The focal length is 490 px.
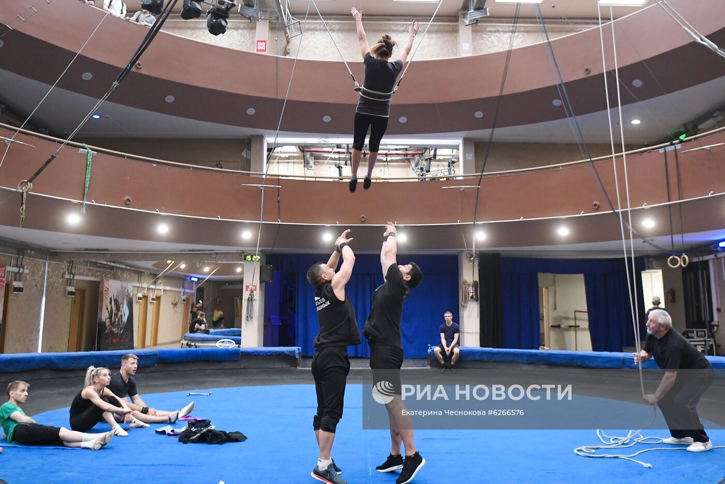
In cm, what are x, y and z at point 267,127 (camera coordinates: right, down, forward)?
(-270, -326, 1403)

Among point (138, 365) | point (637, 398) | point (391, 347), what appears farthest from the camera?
point (138, 365)

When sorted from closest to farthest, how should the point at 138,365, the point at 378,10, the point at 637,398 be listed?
the point at 637,398
the point at 138,365
the point at 378,10

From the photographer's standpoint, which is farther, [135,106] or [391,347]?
[135,106]

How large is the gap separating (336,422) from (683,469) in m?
2.95

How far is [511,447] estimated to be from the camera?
481 cm

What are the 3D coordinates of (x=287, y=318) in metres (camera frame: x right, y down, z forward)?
(-2.21, 2.24, 14.45)

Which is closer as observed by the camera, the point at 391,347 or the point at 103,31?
the point at 391,347

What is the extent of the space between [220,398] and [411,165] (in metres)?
11.4

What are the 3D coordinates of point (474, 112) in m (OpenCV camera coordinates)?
(3.01, -3.50, 13.30)

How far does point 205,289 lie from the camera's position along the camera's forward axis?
71.6 feet

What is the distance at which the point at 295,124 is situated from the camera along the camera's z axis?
45.4 ft

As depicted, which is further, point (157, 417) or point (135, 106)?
point (135, 106)

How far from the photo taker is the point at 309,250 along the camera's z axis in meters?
13.8

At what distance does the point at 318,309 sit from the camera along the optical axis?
409 cm

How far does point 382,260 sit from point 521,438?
2.61m

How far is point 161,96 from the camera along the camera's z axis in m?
12.5

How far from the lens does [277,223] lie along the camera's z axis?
11.8 m

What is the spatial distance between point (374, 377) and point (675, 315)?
12.5 metres

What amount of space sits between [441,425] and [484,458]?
1.43m

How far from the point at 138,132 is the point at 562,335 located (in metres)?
14.3

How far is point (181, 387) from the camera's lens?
29.5ft

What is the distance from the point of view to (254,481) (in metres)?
3.74
